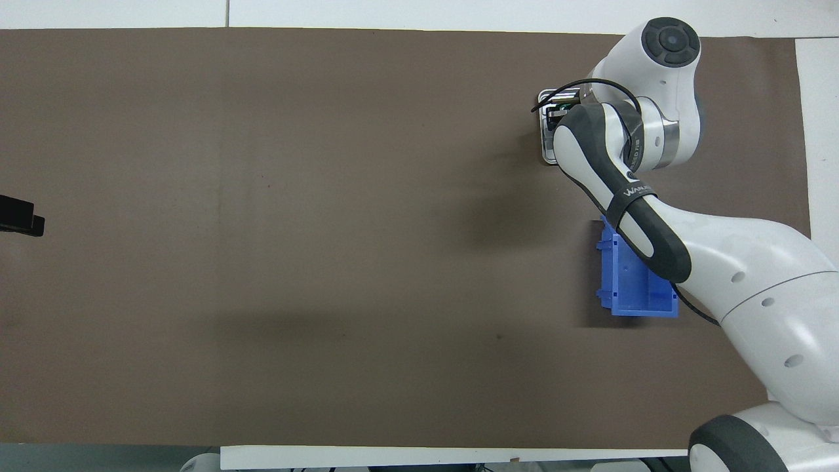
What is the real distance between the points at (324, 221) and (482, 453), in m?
0.52
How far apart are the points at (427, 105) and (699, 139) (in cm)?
48.6
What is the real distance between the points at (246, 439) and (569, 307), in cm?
64.2
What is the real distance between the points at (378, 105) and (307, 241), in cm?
29.9
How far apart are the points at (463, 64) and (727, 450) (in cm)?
74.1
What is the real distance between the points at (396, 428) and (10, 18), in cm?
109.6
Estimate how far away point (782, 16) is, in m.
0.89
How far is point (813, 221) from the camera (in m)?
0.85
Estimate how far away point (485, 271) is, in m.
0.85
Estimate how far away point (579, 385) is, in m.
0.84
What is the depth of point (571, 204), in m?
0.86
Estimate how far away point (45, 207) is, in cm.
85.1
